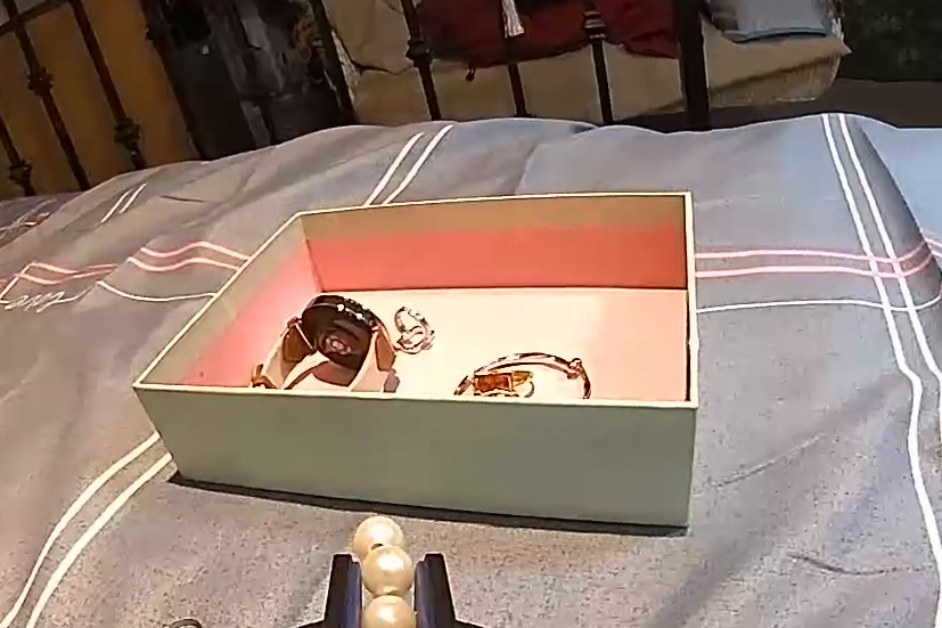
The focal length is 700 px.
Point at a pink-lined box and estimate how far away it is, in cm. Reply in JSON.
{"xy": [589, 277], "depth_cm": 31.8}
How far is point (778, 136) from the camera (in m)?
0.390
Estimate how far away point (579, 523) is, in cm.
21.2
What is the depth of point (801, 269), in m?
0.286
